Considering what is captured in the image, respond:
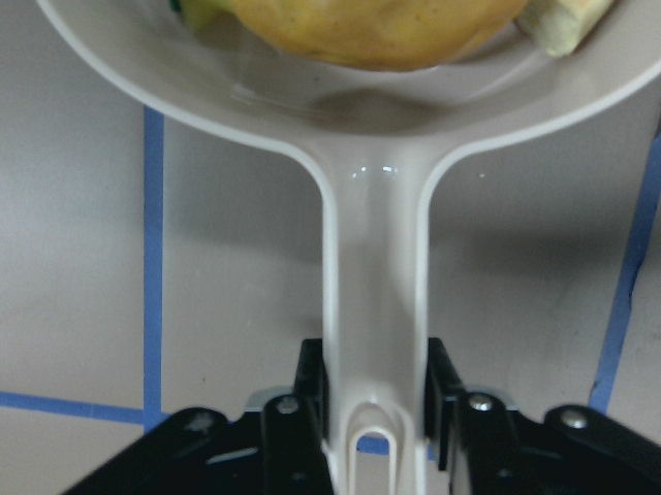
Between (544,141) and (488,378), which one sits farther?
(488,378)

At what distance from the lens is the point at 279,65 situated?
0.606 feet

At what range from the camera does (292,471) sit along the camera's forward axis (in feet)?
0.264

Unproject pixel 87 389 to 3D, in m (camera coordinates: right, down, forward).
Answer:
(-0.140, 0.080, 0.267)

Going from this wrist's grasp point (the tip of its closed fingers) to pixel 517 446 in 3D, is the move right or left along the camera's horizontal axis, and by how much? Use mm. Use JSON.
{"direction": "right", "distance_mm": 21}

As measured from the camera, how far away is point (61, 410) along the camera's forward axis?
10.69 inches

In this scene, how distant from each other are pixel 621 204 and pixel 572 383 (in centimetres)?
9.4

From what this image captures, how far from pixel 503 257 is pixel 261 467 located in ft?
0.608

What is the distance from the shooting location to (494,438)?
0.093m

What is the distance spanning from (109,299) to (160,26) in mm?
147

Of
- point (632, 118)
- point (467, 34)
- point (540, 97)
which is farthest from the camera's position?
point (632, 118)

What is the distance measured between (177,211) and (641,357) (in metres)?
0.246

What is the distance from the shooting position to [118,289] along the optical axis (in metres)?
0.254

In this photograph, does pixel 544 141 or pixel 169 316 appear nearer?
pixel 544 141

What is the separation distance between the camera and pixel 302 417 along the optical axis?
0.105 m

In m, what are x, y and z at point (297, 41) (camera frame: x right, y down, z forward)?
(-0.012, -0.062, 0.147)

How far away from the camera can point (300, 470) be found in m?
0.081

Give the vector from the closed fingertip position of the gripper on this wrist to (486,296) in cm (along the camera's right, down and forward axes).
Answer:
(6.3, -1.3, 8.3)

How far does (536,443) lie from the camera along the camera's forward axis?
0.104 metres

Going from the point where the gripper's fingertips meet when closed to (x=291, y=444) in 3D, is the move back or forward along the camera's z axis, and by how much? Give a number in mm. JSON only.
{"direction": "back", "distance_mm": 67}

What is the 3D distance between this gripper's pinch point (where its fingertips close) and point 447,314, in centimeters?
9.6

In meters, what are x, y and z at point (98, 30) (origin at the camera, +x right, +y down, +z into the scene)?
(-0.072, -0.065, 0.144)

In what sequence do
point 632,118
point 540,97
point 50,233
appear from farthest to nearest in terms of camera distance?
point 50,233
point 632,118
point 540,97

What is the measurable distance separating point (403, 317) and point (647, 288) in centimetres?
16.1

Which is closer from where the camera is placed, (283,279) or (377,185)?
(377,185)

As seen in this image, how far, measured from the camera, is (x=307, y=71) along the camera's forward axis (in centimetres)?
18.6

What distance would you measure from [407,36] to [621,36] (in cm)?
7.6
